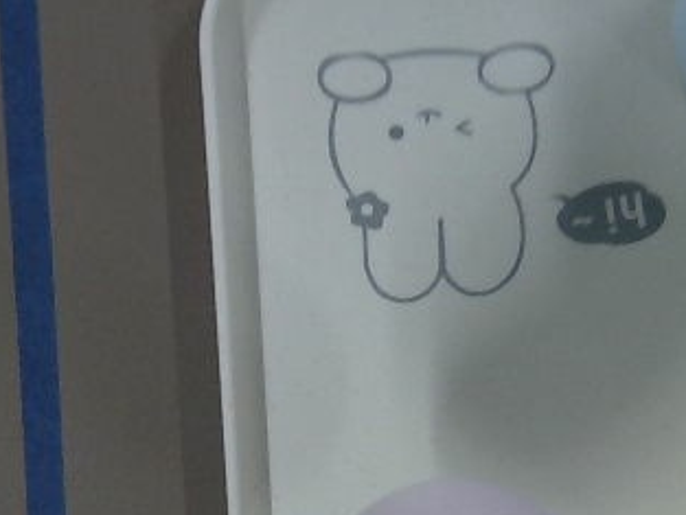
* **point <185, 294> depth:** 25.9 centimetres
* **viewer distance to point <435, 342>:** 26.6 centimetres
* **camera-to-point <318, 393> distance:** 26.3 centimetres
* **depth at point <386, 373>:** 26.5 centimetres
